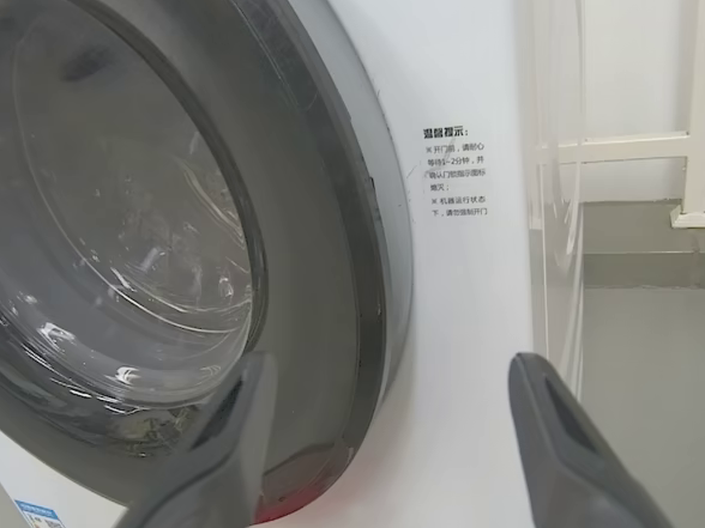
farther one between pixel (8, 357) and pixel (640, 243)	Pixel (640, 243)
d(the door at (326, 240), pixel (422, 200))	2.2 inches
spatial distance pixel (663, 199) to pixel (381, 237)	35.6 inches
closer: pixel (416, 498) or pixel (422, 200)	Pixel (422, 200)
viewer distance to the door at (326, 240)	10.7 inches
